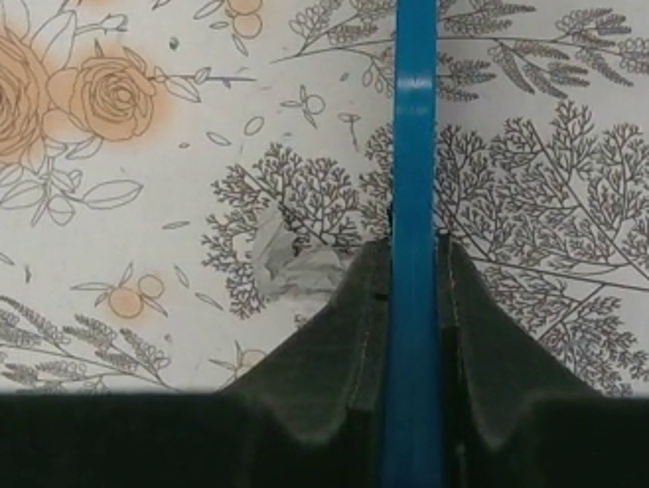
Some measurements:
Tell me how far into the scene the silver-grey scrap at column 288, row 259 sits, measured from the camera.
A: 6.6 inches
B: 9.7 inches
B
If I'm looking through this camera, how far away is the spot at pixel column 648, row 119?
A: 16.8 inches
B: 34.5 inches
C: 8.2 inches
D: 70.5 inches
C
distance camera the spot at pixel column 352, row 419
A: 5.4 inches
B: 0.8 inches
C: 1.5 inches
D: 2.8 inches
D
